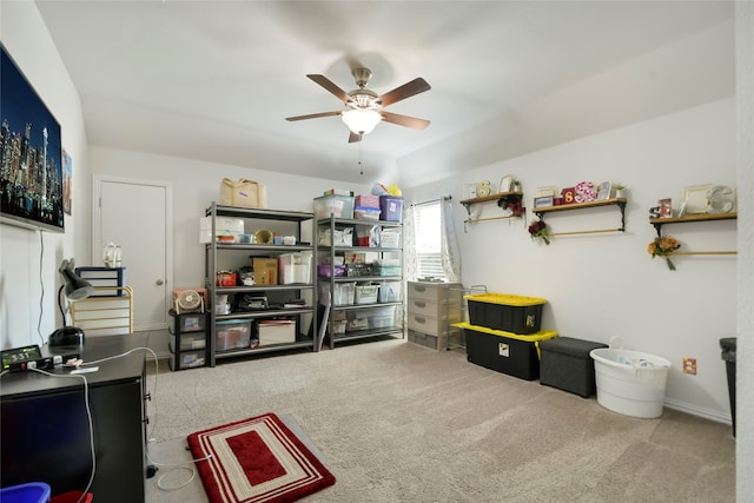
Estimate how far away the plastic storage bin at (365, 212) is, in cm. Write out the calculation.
Edge pixels: (354, 212), (380, 214)
Actual span ~ 36.3 cm
Span in pixels = sqrt((380 - 354)**2 + (214 - 212)**2) = 26 px
Focal length ~ 340 px
Distance = focal length * actual span / span in pixels = 340 * 36.3 / 26 = 474.7 cm
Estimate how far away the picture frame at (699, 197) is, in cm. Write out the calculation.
Edge pixels: (683, 213), (713, 185)
Actual span ~ 29.9 cm
Span in pixels = sqrt((713 - 683)**2 + (213 - 185)**2) = 41 px
Distance = focal length * actual span / span in pixels = 340 * 29.9 / 41 = 248.0 cm
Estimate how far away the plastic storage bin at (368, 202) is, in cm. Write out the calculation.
Edge pixels: (354, 201), (379, 202)
Actual span ~ 34.2 cm
Span in pixels = sqrt((379 - 354)**2 + (202 - 201)**2) = 25 px
Distance = focal length * actual span / span in pixels = 340 * 34.2 / 25 = 465.1 cm
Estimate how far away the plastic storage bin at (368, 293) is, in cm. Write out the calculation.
Edge pixels: (355, 294), (378, 294)
Actual span ~ 32.4 cm
Span in pixels = 378 - 355 = 23 px
Distance = focal length * actual span / span in pixels = 340 * 32.4 / 23 = 479.0 cm
